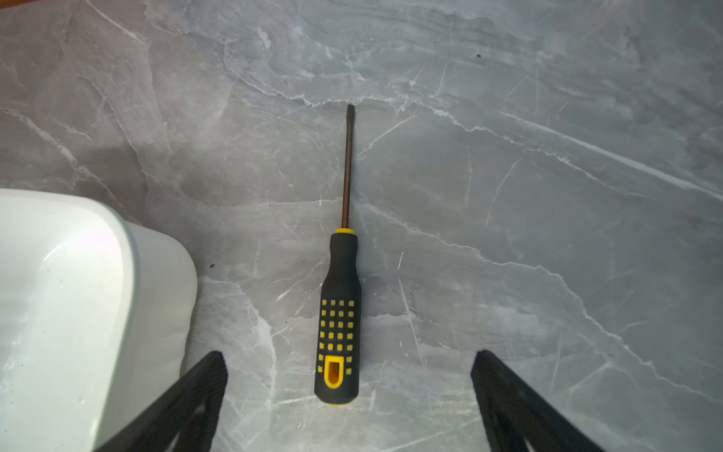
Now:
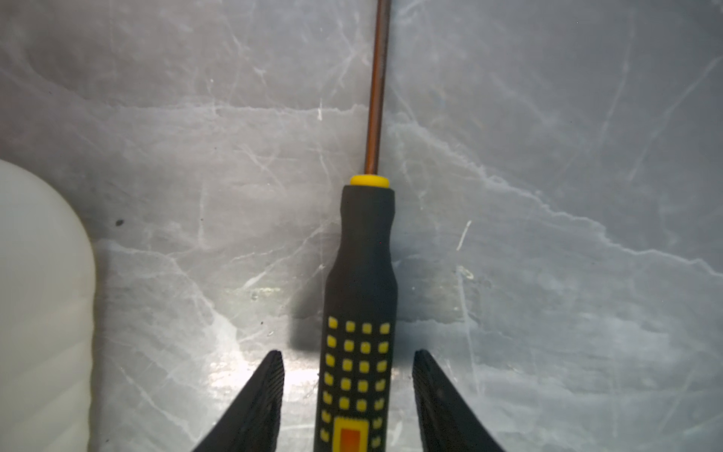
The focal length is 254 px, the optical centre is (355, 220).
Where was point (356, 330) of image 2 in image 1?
[335, 304]
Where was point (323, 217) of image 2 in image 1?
[322, 255]
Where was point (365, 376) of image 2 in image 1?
[341, 330]
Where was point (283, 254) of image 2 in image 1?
[300, 278]
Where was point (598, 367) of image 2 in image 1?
[497, 341]
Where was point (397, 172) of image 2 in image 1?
[361, 228]
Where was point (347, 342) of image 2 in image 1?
[331, 311]
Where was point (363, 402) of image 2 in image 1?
[340, 346]
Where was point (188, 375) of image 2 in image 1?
[238, 362]
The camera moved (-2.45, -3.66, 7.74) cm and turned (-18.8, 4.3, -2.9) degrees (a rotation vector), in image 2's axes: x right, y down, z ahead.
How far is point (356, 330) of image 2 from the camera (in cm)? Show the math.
Match in image 1: (335, 304)
Lens distortion: small
Corrected for the turn = (335, 304) rotated by (18.8, -4.3, 2.9) degrees = (315, 217)
Disparity in y = 217 − 330 = -113 px
Pixels from centre = 217 − 220 = -3 px
Depth = (focal length × move down − pixels from centre × move ahead) / disparity = (254 × (-3.66) − (-3) × 7.74) / (-113) = (-929.64 − (-23.22)) / (-113) = -906.42 / (-113) = 8.0 cm
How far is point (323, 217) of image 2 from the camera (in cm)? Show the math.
Match in image 1: (322, 255)
Lens distortion: small
Corrected for the turn = (322, 255) rotated by (18.8, -4.3, 2.9) degrees = (302, 168)
Disparity in y = 168 − 217 = -49 px
Pixels from centre = 168 − 220 = -52 px
Depth = (focal length × move down − pixels from centre × move ahead) / disparity = (254 × (-3.66) − (-52) × 7.74) / (-49) = (-929.64 − (-402.48)) / (-49) = -527.16 / (-49) = 10.8 cm
